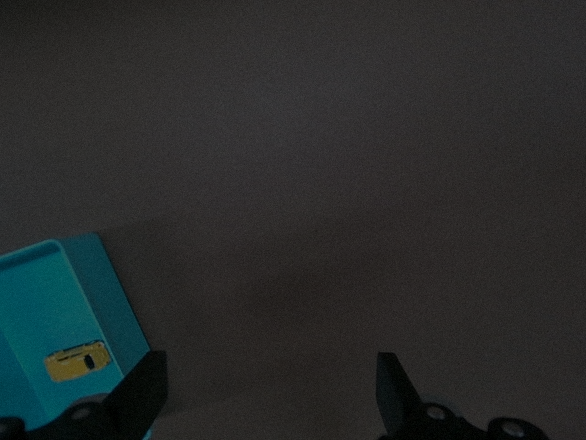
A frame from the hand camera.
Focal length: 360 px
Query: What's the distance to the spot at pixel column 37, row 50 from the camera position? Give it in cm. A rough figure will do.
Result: 49 centimeters
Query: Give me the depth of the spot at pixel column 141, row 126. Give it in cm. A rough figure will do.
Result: 50 centimeters
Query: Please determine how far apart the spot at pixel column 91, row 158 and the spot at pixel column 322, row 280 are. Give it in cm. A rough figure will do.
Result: 39 centimeters
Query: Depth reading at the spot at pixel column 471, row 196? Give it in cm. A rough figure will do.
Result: 53 centimeters
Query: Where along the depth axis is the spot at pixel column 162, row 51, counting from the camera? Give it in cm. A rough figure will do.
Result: 49 centimeters
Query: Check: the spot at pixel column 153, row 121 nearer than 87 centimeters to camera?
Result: yes
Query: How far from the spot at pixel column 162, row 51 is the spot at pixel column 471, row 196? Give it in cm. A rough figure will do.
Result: 49 centimeters
